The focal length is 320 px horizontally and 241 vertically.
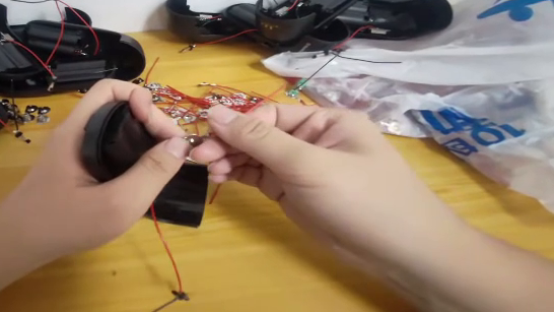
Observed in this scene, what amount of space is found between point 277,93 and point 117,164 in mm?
231

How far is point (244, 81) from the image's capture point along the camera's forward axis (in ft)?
1.135

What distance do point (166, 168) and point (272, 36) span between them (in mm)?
250

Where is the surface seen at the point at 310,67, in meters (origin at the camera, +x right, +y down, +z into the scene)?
(0.034, -0.118, 0.346)

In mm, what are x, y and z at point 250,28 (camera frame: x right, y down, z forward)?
(-24, -187, 354)

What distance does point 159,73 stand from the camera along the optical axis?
325mm

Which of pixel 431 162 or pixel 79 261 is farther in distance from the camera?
pixel 431 162

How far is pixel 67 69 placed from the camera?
261 millimetres

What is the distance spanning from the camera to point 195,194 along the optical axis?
0.822ft

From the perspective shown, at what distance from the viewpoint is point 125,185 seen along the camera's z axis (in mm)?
146

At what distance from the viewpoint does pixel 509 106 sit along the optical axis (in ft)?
1.094

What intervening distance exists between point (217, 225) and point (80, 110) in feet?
0.510

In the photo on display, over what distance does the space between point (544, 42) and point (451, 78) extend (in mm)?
58

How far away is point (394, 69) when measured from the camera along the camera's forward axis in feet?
1.103

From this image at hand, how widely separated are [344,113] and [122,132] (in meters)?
0.120

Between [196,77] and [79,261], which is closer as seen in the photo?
[79,261]

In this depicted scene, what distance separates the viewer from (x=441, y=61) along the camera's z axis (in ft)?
1.080

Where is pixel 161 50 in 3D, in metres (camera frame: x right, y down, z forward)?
(-0.127, -0.161, 0.346)

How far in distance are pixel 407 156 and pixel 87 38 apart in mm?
333

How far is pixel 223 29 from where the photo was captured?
35.8 cm
